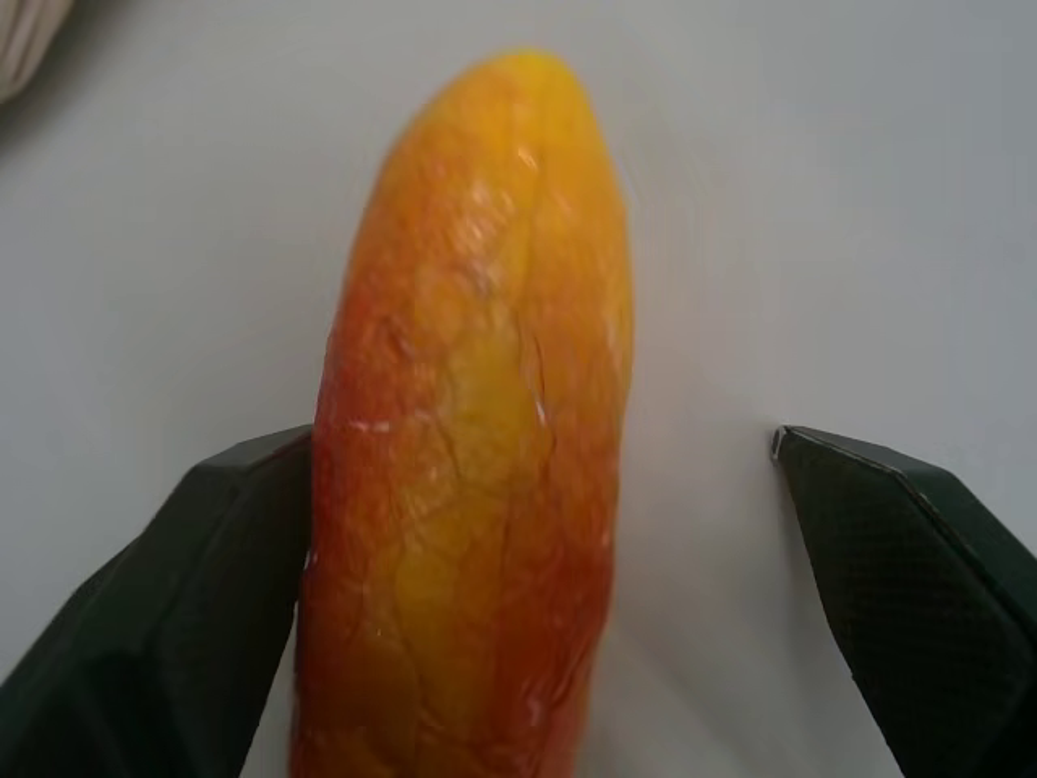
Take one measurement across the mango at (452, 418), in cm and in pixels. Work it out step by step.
True size ≈ 3.7 cm
Edges: (319, 406), (620, 434)
Size in the image = √((620 − 319)² + (434 − 406)²) = 302 px
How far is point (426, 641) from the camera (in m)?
0.066
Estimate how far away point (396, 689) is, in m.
0.067
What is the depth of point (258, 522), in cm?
6.9
